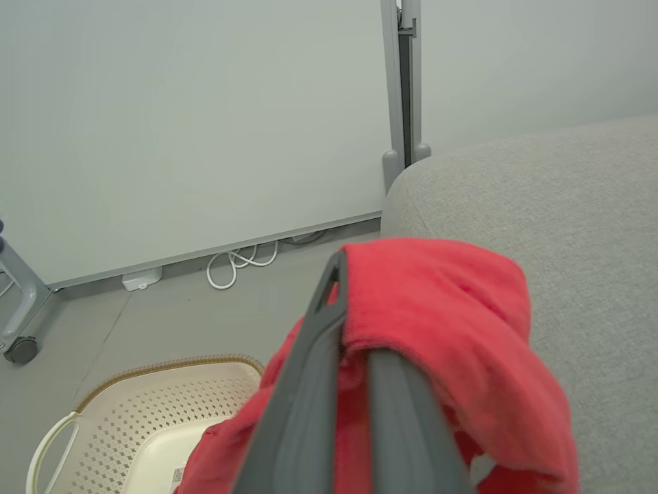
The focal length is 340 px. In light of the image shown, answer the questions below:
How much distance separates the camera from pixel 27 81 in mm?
622

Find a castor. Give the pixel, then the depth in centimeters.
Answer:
(22, 350), 79.2 centimeters

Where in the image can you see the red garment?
(460,330)

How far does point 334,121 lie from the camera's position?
726 millimetres

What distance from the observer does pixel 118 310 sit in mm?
886

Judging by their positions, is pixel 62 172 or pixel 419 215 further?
pixel 62 172

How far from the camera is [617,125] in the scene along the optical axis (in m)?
0.438

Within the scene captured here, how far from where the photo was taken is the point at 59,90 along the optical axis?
63.6cm

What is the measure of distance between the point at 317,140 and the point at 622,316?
0.648m

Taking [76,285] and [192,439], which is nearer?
[192,439]

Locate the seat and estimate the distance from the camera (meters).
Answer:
(640, 274), 0.231 meters

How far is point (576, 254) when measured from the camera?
263 millimetres

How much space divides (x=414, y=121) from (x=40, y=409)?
98.9 centimetres

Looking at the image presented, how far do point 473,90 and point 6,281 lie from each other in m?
1.472

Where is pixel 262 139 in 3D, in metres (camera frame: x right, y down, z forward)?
(-0.145, -0.233, 0.734)

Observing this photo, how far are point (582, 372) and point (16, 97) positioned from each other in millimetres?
936

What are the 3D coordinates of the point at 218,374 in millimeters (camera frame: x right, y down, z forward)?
(-171, 198, 531)

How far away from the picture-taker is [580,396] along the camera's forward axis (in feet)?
0.629

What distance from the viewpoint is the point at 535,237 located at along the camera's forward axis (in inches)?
11.47
